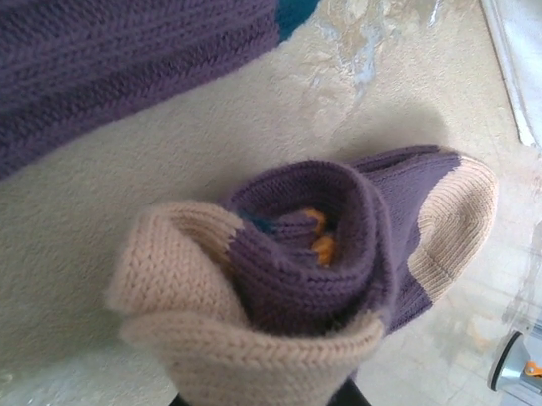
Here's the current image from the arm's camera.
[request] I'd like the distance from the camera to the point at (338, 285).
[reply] 73 mm
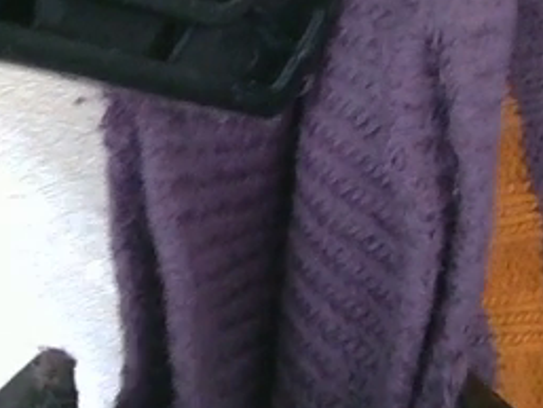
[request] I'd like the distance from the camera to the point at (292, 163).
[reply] 94 mm
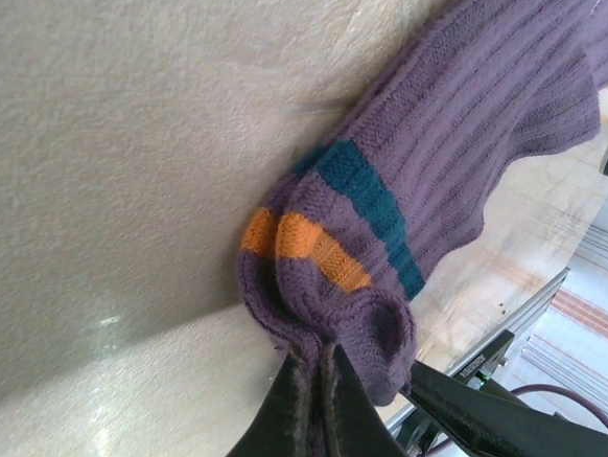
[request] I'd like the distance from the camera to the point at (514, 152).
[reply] 156 mm
